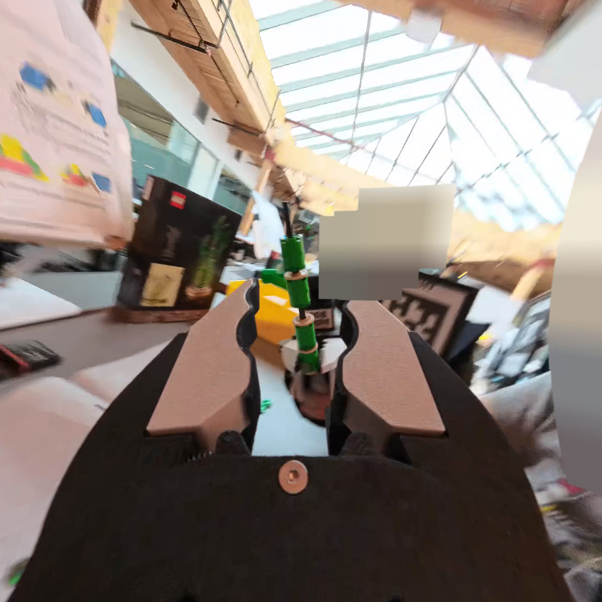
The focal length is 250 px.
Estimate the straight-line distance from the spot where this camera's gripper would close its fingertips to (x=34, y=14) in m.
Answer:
0.48

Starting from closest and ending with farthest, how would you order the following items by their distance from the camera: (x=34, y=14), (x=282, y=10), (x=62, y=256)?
(x=34, y=14)
(x=62, y=256)
(x=282, y=10)

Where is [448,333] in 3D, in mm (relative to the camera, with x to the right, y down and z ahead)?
(397, 88, 679)

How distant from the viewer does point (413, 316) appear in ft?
2.40

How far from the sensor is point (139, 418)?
6.5 cm

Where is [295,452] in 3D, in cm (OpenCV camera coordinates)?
(-0.7, 19.8, 33.1)

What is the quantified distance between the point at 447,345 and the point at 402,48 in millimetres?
5868

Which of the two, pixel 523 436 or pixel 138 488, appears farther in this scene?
pixel 523 436

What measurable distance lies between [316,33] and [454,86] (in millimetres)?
2719

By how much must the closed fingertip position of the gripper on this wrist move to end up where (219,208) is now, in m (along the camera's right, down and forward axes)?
(-0.168, -0.175, 0.366)

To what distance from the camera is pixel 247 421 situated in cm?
7.5

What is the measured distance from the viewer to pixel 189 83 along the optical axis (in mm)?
4889

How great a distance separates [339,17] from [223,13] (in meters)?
1.82

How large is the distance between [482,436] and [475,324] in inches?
45.88

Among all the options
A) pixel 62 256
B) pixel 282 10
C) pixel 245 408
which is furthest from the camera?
pixel 282 10

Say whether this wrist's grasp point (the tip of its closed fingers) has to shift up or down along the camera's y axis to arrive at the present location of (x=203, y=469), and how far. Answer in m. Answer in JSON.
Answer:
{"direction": "down", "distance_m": 0.049}

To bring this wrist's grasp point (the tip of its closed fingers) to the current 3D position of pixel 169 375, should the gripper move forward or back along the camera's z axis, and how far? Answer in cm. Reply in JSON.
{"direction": "back", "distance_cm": 7.6}

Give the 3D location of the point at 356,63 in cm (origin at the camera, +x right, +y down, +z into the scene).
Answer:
(104.3, -445.3, 473.5)

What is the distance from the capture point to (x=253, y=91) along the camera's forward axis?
4.72 m

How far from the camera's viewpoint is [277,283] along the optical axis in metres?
0.95

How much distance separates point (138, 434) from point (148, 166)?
6226 millimetres

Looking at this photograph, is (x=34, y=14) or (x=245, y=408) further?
(x=34, y=14)

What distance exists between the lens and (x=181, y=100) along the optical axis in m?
4.89

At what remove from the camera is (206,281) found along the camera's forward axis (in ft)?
1.88

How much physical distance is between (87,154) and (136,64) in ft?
17.62

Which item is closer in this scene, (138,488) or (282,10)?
(138,488)

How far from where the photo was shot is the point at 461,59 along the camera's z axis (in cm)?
424.8
